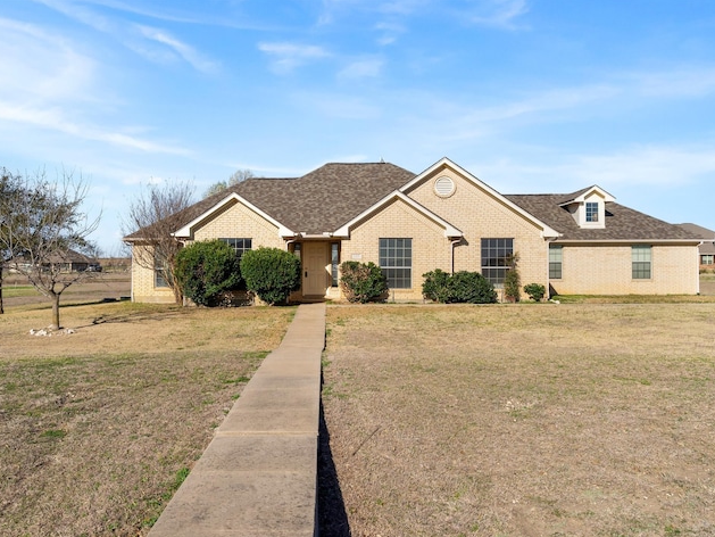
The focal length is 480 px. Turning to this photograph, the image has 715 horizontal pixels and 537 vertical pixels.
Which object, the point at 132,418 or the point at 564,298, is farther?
the point at 564,298

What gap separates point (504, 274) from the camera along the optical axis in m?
22.8

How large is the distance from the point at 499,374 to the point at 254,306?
1391cm

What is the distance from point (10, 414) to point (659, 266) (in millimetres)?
28226

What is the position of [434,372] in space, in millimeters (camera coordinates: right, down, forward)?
(1483, 1994, 9162)

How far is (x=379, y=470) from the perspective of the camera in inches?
197

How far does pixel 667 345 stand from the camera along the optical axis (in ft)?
39.2

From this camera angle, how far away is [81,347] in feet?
39.8

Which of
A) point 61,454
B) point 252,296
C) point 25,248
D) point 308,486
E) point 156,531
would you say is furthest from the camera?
point 252,296

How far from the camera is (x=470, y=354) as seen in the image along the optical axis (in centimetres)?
1104

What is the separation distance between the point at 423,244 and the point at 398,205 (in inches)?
83.3

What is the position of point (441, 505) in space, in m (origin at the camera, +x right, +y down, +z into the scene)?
(0.76, 2.13, 4.30)

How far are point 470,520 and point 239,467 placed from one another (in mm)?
2201

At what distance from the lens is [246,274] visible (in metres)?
20.3

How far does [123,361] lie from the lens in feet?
33.5

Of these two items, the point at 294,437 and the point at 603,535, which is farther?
the point at 294,437

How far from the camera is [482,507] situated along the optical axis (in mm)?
4257

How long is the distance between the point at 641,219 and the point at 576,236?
486cm

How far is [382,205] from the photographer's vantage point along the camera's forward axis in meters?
21.9

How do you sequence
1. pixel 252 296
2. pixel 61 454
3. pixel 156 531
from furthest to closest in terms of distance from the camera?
pixel 252 296, pixel 61 454, pixel 156 531

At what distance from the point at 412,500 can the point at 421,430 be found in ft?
5.56

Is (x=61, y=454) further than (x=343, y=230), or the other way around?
(x=343, y=230)

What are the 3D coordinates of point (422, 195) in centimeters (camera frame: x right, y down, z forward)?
(315, -357, 2325)
